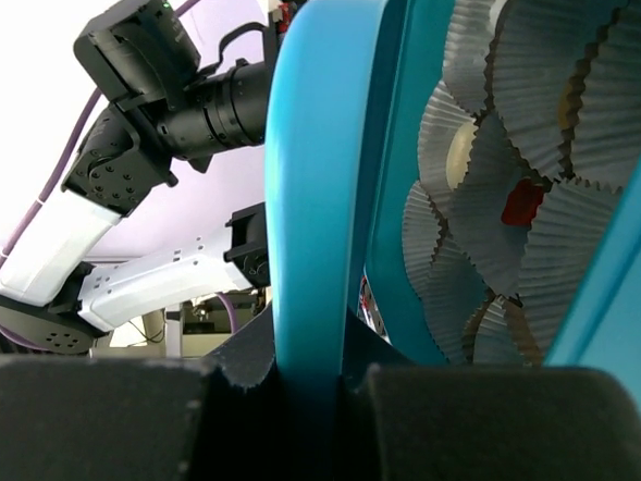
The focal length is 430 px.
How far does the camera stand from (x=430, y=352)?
0.240 metres

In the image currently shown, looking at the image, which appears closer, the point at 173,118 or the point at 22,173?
the point at 173,118

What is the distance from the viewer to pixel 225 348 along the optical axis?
0.288 ft

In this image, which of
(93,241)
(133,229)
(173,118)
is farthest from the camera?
(133,229)

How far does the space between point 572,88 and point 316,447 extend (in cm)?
13.7

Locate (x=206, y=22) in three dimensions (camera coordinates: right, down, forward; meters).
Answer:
(-0.165, -0.316, 0.610)

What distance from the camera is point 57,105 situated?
63.5 centimetres

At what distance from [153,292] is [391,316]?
29.3 cm

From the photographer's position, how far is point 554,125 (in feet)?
0.533

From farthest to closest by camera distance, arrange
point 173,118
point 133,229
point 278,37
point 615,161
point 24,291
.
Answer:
point 133,229
point 24,291
point 173,118
point 278,37
point 615,161

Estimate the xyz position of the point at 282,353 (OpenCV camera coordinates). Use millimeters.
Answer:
(-6, 19, 71)

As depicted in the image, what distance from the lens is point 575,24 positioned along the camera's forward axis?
6.44 inches

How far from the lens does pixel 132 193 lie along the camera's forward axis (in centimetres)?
35.8

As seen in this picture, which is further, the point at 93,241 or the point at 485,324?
the point at 93,241

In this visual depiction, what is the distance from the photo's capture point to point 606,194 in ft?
0.445

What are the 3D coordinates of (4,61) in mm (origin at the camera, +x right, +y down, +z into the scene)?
(-449, -255, 595)

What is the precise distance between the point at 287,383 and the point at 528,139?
0.145 meters

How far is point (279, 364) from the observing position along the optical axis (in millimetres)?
78

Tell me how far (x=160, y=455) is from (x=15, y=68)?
76.0 centimetres

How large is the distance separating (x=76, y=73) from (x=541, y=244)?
0.680 m

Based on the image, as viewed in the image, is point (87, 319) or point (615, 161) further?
point (87, 319)

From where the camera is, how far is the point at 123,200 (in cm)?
36.6

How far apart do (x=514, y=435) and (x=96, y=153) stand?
0.377 metres
